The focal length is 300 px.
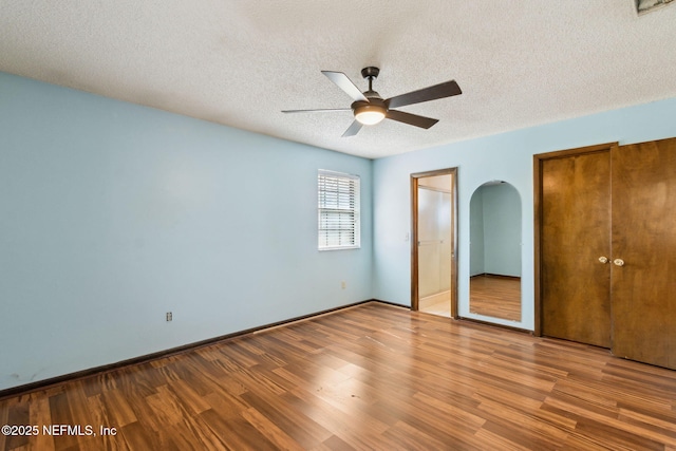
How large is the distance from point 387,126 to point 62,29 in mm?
2886

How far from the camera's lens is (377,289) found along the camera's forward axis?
5.43m

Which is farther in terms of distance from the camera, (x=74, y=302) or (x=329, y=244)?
(x=329, y=244)

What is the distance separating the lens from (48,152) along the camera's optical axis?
2.55m

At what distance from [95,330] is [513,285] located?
16.9 ft

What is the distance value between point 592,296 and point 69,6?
5.08 metres

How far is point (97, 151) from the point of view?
2.78 metres

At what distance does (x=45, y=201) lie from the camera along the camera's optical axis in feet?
8.34

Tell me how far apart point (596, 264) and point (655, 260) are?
502 millimetres

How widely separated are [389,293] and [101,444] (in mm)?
4132

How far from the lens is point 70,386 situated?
8.30 ft

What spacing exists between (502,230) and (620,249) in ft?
6.70

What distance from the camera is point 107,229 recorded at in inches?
111

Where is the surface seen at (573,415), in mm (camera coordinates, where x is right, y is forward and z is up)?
(1626, 2068, -1315)

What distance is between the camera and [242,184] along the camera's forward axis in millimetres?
3766

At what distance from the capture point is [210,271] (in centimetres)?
347

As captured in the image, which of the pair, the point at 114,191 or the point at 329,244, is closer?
the point at 114,191

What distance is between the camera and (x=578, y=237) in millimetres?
3428

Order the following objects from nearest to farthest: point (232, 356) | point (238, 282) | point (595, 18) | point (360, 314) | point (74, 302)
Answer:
point (595, 18) < point (74, 302) < point (232, 356) < point (238, 282) < point (360, 314)

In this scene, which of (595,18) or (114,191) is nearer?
(595,18)

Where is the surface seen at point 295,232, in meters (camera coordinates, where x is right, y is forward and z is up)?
(-0.62, 4.30, -0.11)

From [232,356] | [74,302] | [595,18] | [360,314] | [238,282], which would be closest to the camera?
[595,18]

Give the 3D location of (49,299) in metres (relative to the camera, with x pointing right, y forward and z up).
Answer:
(-2.45, 2.54, -0.63)
